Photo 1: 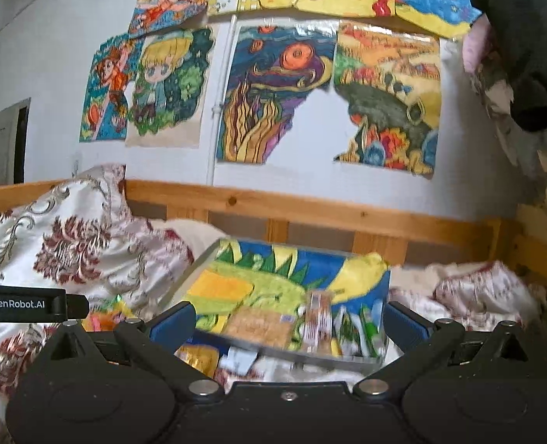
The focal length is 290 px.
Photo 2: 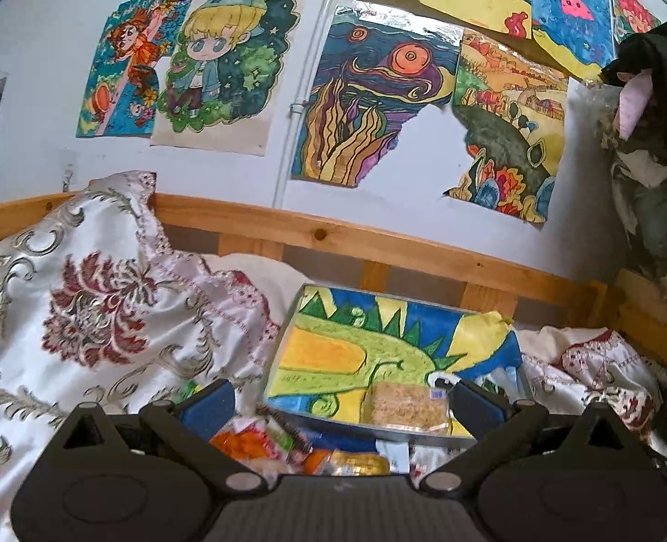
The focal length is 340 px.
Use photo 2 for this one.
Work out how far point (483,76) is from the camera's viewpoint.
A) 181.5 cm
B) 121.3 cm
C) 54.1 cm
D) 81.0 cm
C) 54.1 cm
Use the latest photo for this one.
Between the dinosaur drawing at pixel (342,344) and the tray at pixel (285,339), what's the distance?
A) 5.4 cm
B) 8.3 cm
B) 8.3 cm
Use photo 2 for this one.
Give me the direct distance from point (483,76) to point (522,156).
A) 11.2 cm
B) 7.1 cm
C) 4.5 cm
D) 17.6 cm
D) 17.6 cm
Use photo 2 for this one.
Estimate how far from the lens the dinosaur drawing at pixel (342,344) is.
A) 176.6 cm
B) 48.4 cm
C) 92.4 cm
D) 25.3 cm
B) 48.4 cm
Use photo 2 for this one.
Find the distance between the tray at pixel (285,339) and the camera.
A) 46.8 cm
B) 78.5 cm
A) 46.8 cm
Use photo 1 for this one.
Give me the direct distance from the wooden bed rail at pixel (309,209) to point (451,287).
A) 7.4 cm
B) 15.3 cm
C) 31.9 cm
C) 31.9 cm
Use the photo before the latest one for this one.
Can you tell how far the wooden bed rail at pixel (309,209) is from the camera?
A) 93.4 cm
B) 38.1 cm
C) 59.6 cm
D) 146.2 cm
C) 59.6 cm
